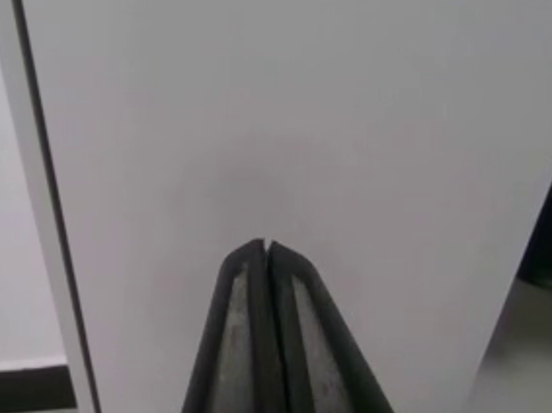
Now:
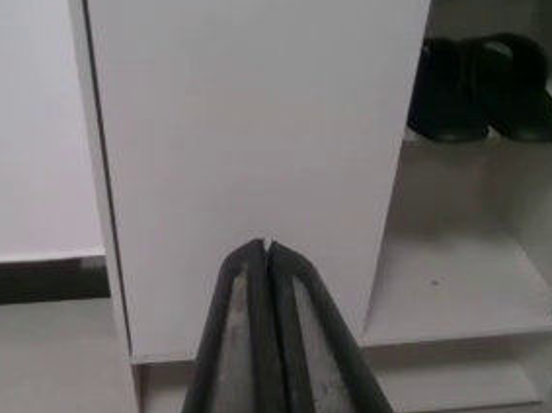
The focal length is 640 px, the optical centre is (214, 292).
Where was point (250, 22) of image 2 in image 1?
[289, 172]
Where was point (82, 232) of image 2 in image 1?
[63, 338]
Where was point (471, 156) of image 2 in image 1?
hidden
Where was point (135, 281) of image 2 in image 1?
out of view
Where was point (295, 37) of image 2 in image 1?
[357, 189]
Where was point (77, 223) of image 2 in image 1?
[56, 327]
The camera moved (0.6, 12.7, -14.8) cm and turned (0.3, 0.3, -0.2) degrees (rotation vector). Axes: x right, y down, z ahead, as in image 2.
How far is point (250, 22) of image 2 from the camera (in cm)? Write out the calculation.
In image 1: (289, 172)
Lens distortion: small
Without the rotation = (289, 172) rotated by (-0.3, -0.3, 0.2) degrees = (286, 176)
Parallax in y = 176 - 22 = 154 px
Pixels from centre = 176 - 292 = -116 px
Depth = (focal length * move down - pixels from centre * move ahead) / parallax = (640 * 12.7 - (-116) * (-14.8)) / 154 = (8128 - 1716.8) / 154 = 6411.2 / 154 = 41.6 cm
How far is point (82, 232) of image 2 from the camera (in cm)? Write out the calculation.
In image 1: (63, 338)
Lens distortion: small
Without the rotation = (63, 338) rotated by (-0.3, -0.3, 0.2) degrees = (59, 341)
Parallax in y = 341 - 232 = 109 px
Pixels from centre = 341 - 292 = 49 px
Depth = (focal length * move down - pixels from centre * move ahead) / parallax = (640 * 12.7 - 49 * (-14.8)) / 109 = (8128 - (-725.2)) / 109 = 8853.2 / 109 = 81.2 cm
